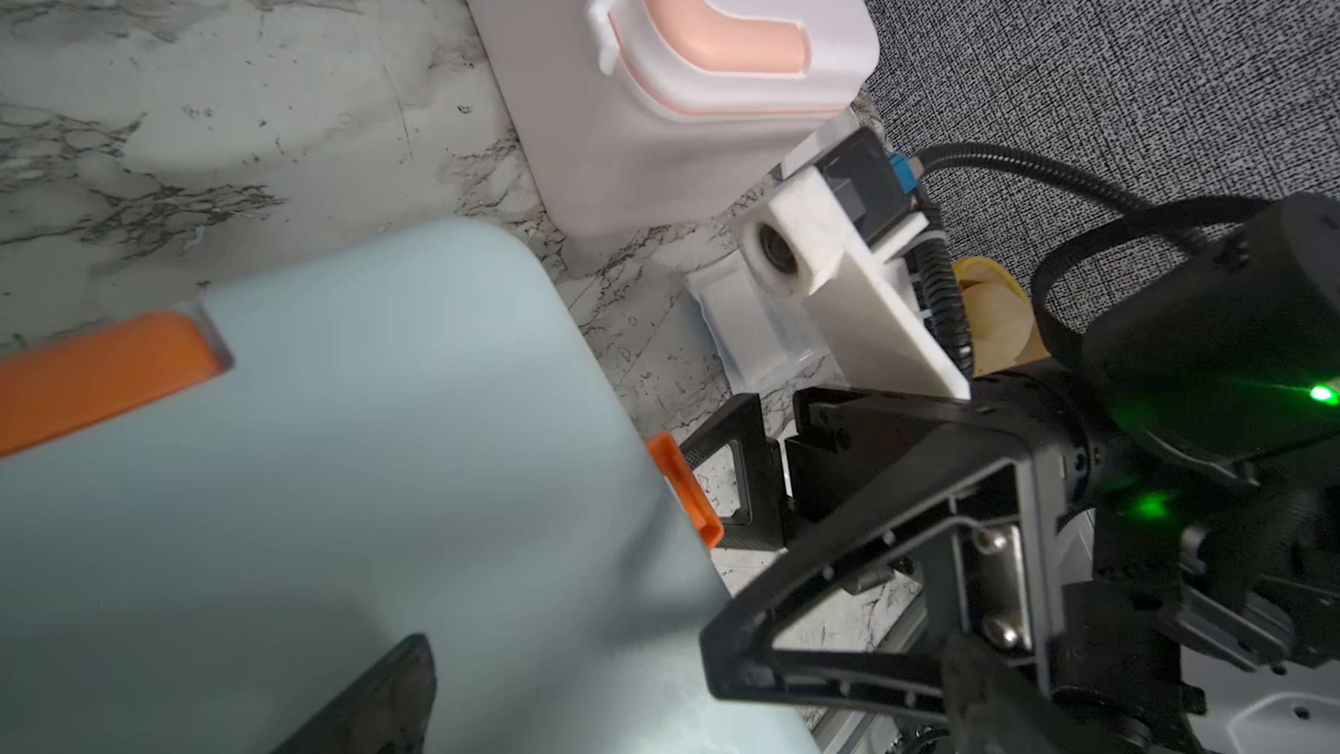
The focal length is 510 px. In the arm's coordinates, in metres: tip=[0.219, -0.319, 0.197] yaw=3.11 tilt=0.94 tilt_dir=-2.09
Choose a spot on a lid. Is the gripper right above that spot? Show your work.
Lid: pixel (739, 16)
Going straight down, the gripper lands at: (470, 594)
Gap right in the image ≈ 0.047 m
Gap up in the image ≈ 0.212 m
Image right, in the arm's axes = (cos(yaw), sin(yaw)) = (cos(3.11), sin(3.11)) = (-1.000, 0.032)
Image up, in the arm's axes = (-sin(yaw), cos(yaw)) = (-0.032, -1.000)
Move = gap right · image right + gap up · image up = 0.047 · (-1.000, 0.032) + 0.212 · (-0.032, -1.000) = (-0.054, -0.210) m
New position = tip + move = (0.219, -0.319) + (-0.054, -0.210) = (0.165, -0.529) m
Distance to move = √((-0.054)² + (-0.210)²) = 0.217 m
Lined up (within 0.02 m)? 0.217 ≥ 0.02, so no
